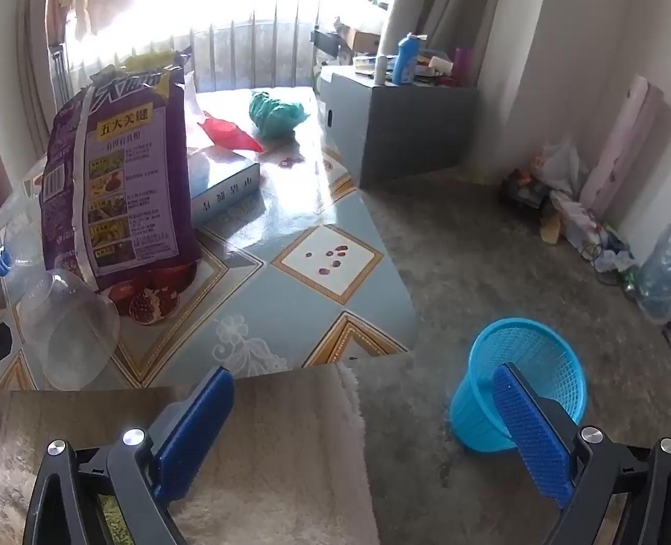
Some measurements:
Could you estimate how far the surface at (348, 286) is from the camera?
Somewhere near 8.8 inches.

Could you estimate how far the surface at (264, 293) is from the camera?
Somewhere near 8.4 inches.

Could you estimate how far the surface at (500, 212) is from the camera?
Somewhere near 45.5 inches.

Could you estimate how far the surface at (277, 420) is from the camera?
Somewhere near 8.2 inches.

